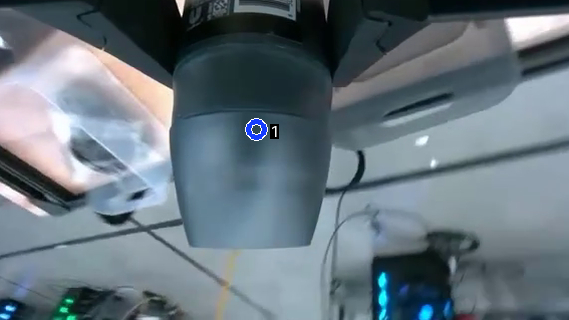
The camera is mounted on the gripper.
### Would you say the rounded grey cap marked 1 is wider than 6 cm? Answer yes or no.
no

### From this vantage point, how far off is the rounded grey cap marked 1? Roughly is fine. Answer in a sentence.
That's 8 cm.

